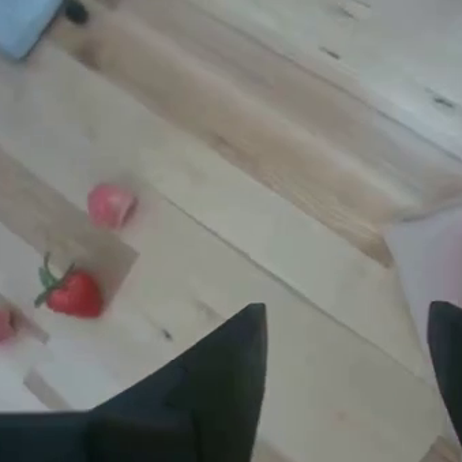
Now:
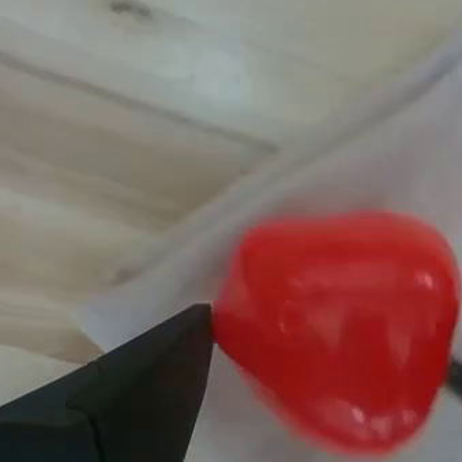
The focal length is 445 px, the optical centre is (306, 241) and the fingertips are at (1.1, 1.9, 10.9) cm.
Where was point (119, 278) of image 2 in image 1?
[403, 221]
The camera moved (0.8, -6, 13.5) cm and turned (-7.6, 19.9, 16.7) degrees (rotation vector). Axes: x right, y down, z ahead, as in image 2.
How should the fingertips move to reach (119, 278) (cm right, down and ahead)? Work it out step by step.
In image 1: (403, 221)
Lens distortion: small
Corrected for the turn = (403, 221) rotated by (7.6, -19.9, -16.7) degrees = (230, 157)
Shift in y = 157 - 278 = -121 px
Pixels from centre = 157 - 241 = -84 px
Depth = (focal length × move down - pixels from centre × move ahead) / shift = (445 × (-6) - (-84) × 13.5) / (-121) = (-2670 - (-1134)) / (-121) = -1536 / (-121) = 12.7 cm
Right of the camera = (x - centre x) × depth / focal length = (119 - 306) × 12.7 / 445 = -5.3 cm
Down from the camera = (y - centre y) × depth / focal length = (278 - 241) × 12.7 / 445 = 1.1 cm
From the fingertips = (right, down, depth) - fingertips = (-5.3, 1.1, 12.7) - (1.1, 1.9, 10.9) = (-6.4, -0.8, 1.8) cm
If I closed now, would that point be between the fingertips? no
